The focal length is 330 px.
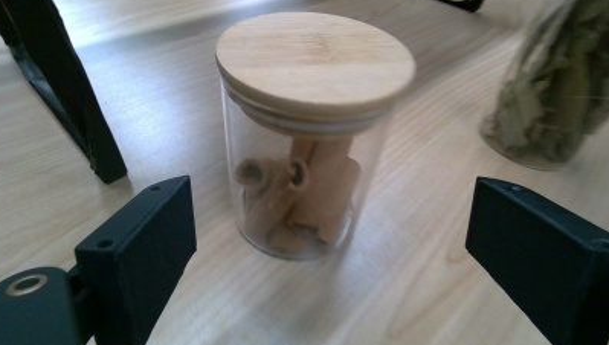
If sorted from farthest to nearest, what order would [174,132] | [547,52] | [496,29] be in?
[496,29]
[174,132]
[547,52]

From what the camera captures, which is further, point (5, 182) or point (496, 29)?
point (496, 29)

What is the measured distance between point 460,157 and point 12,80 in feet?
1.246

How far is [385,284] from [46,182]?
0.219m

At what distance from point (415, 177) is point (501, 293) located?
8.9cm

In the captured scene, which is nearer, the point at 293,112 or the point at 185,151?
the point at 293,112

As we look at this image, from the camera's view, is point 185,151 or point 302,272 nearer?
point 302,272

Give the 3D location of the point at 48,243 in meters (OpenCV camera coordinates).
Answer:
(-0.143, 0.039, 0.181)

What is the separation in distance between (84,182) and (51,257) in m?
0.054

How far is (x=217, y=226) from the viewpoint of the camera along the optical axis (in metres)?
0.196

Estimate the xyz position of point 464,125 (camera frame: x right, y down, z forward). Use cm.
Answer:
(13.7, -4.0, 28.5)

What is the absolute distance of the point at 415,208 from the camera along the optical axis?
21.7 cm

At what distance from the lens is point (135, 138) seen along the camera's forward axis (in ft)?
0.801

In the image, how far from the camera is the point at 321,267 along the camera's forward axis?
182mm

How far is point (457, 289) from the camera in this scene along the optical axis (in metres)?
0.179

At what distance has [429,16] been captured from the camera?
459 mm

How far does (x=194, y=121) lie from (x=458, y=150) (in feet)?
0.689

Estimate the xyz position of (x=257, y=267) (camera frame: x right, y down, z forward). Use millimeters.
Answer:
(-26, 52, 180)

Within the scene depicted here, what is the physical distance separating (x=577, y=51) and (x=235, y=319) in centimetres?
24.3

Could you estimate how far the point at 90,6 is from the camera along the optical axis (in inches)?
15.74

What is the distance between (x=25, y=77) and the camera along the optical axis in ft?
0.942

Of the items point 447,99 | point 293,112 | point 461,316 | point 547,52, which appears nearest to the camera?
point 293,112

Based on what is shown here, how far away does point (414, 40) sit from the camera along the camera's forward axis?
1.310 feet
